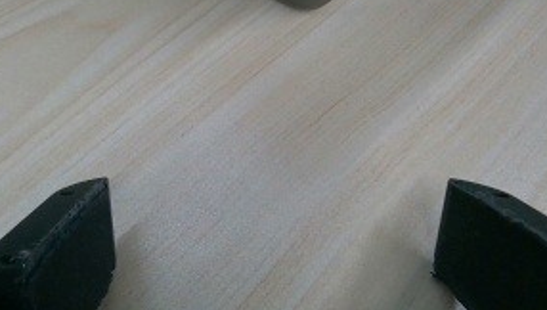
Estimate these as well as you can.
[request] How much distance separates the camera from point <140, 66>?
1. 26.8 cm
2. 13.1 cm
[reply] 2. 13.1 cm
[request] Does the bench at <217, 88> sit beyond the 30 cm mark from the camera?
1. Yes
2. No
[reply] 2. No
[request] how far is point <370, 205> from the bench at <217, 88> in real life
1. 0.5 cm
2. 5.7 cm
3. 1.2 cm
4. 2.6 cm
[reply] 2. 5.7 cm
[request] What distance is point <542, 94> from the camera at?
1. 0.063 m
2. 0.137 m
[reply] 2. 0.137 m
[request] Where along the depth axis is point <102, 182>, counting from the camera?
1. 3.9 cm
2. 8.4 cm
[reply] 2. 8.4 cm
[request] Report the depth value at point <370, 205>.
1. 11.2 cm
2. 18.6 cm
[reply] 1. 11.2 cm
